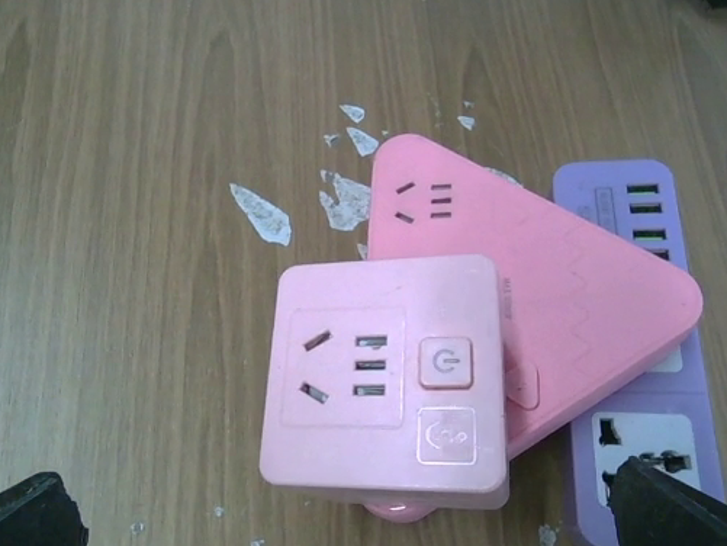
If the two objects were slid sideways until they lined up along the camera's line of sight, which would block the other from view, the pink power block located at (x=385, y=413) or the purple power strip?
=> the pink power block
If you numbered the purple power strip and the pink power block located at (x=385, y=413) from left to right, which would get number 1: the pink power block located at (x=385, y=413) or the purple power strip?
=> the pink power block
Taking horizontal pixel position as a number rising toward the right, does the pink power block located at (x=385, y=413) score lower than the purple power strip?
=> yes
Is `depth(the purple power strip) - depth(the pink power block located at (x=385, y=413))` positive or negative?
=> positive
